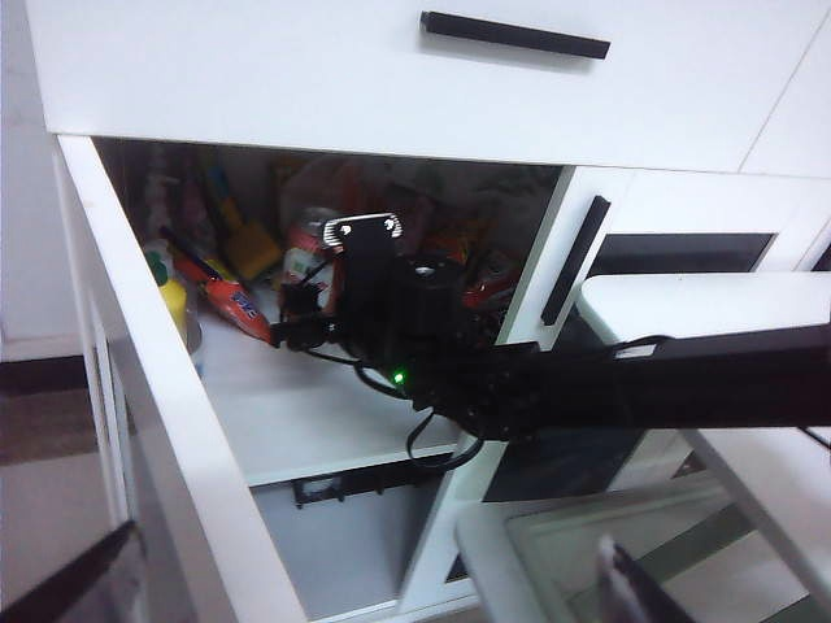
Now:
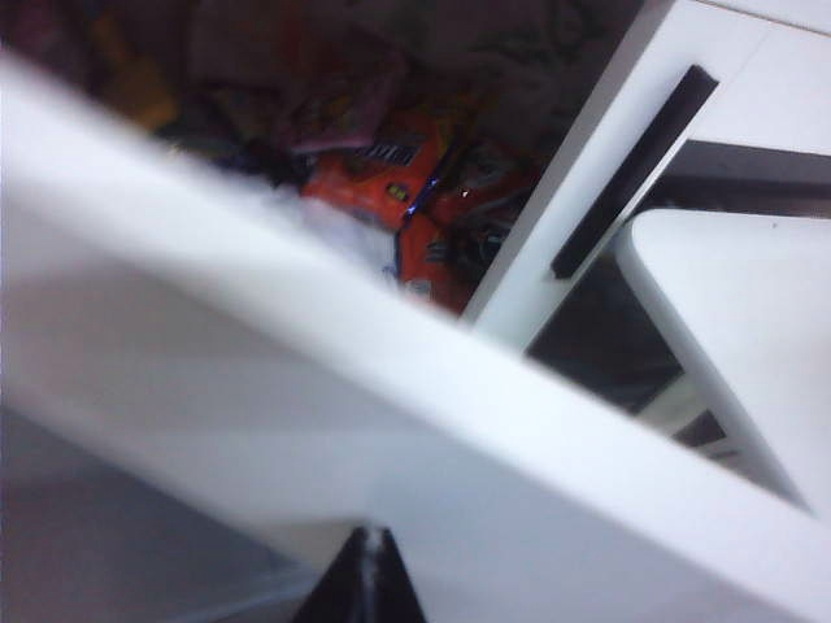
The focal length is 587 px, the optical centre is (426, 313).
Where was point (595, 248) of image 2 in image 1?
[565, 304]
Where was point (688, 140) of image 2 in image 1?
[608, 235]
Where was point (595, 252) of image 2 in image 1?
[565, 305]
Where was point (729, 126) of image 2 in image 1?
[630, 224]
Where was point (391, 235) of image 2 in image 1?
hidden
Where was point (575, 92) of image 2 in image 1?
hidden
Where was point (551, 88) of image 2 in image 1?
[537, 209]
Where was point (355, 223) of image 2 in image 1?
hidden
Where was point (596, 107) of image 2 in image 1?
[548, 223]
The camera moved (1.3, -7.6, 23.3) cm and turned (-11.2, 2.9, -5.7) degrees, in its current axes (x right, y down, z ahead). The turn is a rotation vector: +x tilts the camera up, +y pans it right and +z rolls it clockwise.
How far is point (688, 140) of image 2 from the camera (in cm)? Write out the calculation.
In image 1: (608, 235)
Lens distortion: small
Without the rotation = (608, 235) rotated by (11.2, -2.9, 5.7) degrees = (596, 134)
Parallax in x = 596 - 688 = -92 px
Pixels from centre = 596 - 426 = 170 px
Depth = (focal length · move right - pixels from centre · move ahead) / parallax = (587 · 1.3 - 170 · 23.3) / (-92) = (763.1 - 3961) / (-92) = -3197.9 / (-92) = 34.8 cm
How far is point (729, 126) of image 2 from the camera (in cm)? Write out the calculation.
In image 1: (630, 224)
Lens distortion: small
Without the rotation = (630, 224) rotated by (11.2, -2.9, 5.7) degrees = (620, 125)
Parallax in x = 620 - 729 = -109 px
Pixels from centre = 620 - 426 = 194 px
Depth = (focal length · move right - pixels from centre · move ahead) / parallax = (587 · 1.3 - 194 · 23.3) / (-109) = (763.1 - 4520.2) / (-109) = -3757.1 / (-109) = 34.5 cm
